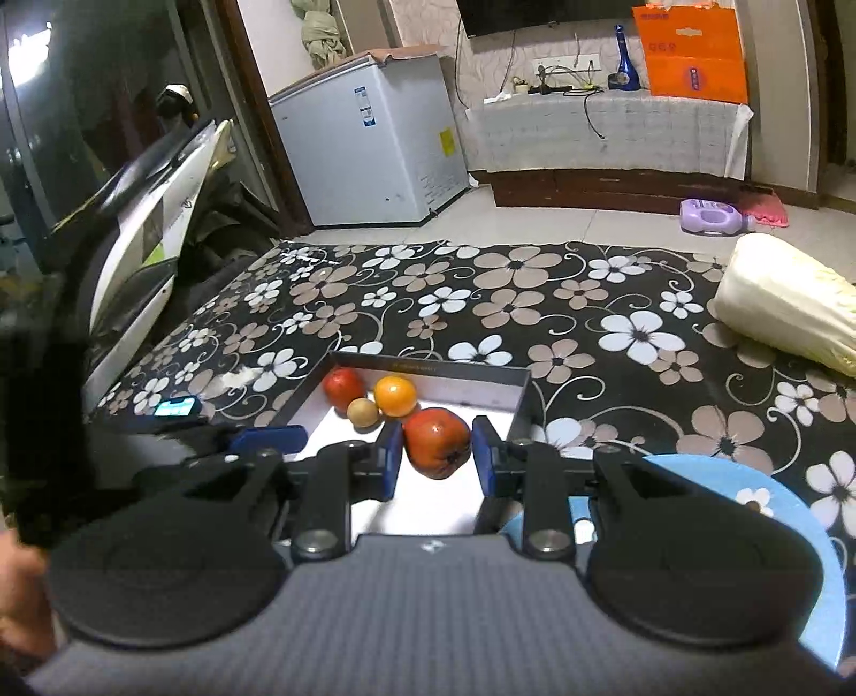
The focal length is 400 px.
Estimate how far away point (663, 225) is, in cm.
135.7
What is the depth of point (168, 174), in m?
0.91
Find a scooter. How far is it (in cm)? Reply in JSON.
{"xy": [150, 225], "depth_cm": 87.9}
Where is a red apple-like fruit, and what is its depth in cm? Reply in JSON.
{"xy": [436, 441], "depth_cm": 13.3}
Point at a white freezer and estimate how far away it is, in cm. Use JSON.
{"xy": [374, 149], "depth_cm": 171.9}
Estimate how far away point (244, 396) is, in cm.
38.2
